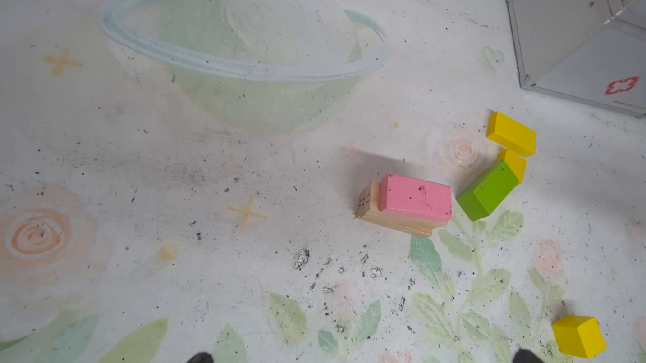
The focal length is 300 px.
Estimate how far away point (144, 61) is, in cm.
26.8
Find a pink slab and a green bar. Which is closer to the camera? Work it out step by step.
Pink slab: at (419, 199), depth ~ 25.2 cm
Green bar: at (479, 201), depth ~ 30.9 cm
Depths: 25.2 < 30.9
Closer: pink slab
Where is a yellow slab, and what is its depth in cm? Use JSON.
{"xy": [509, 156], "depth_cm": 35.7}
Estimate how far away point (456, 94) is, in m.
0.376
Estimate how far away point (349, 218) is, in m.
0.291
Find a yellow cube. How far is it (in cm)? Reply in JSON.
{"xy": [579, 333], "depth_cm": 30.4}
